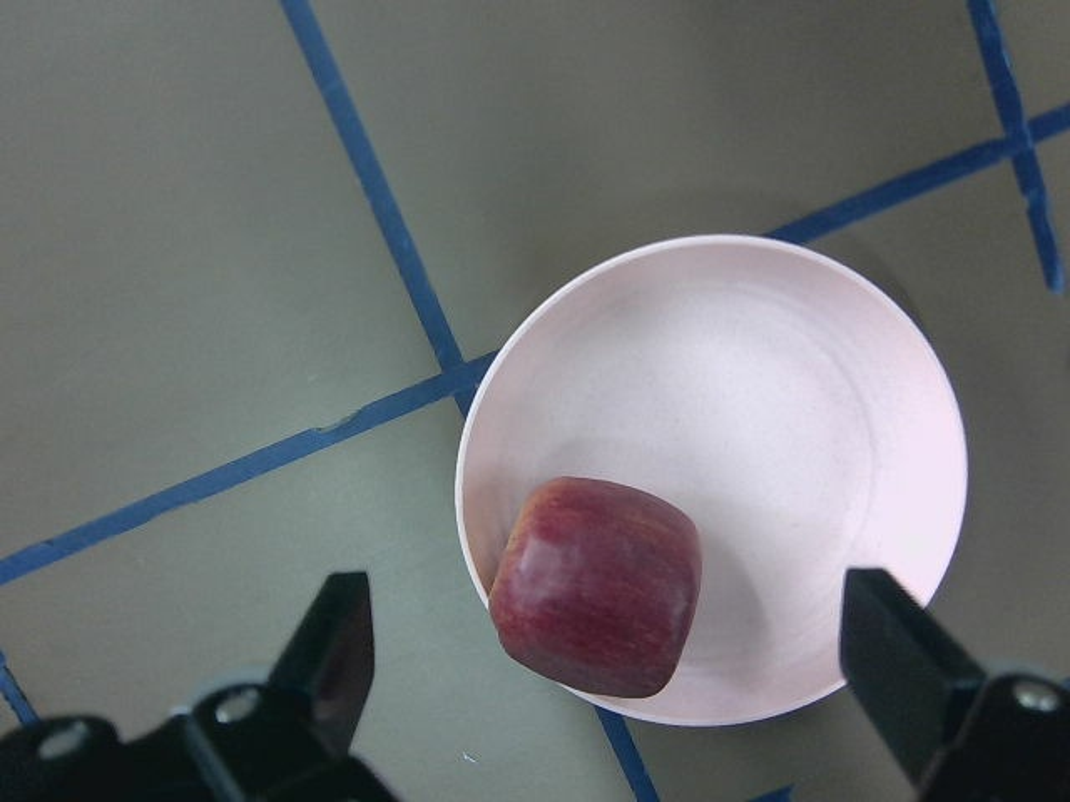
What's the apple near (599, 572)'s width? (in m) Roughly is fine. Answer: 0.07 m.
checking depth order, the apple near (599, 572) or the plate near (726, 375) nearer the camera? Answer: The apple.
